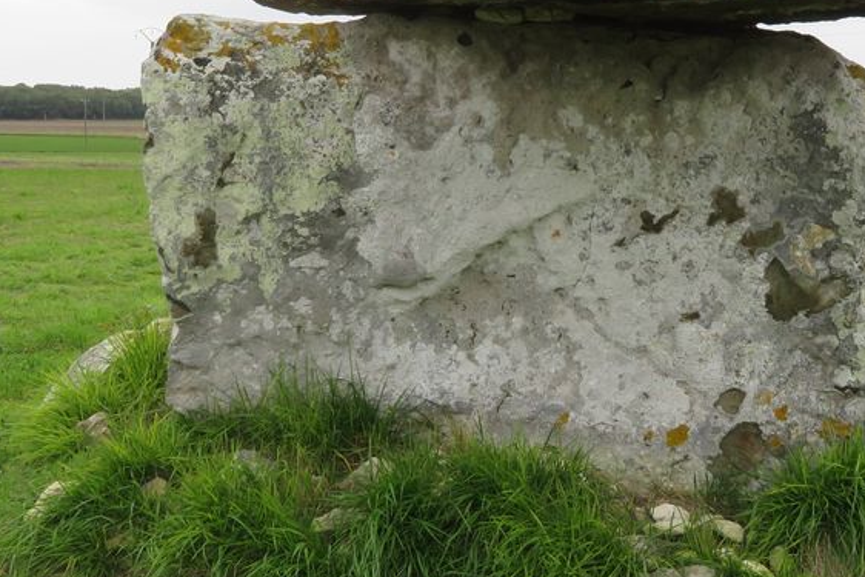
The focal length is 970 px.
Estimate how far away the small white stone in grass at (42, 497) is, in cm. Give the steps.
Edges: (25, 516), (63, 482)
Real size ~ 22.4 cm
Size in pixels = sqrt((63 - 25)**2 + (516 - 482)**2) = 51 px
Distance from the camera = focal length * real size / size in pixels = 970 * 22.4 / 51 = 426.0 cm
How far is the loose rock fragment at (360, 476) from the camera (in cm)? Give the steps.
Edges: (341, 490), (384, 459)
Real size ~ 22.9 cm
Size in pixels = sqrt((384 - 341)**2 + (490 - 459)**2) = 53 px
Distance from the camera = focal length * real size / size in pixels = 970 * 22.9 / 53 = 419.1 cm
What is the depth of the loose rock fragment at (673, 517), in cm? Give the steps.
Edges: (650, 517), (691, 517)
Real size ~ 17.6 cm
Size in pixels = 691 - 650 = 41 px
Distance from the camera = focal length * real size / size in pixels = 970 * 17.6 / 41 = 416.4 cm
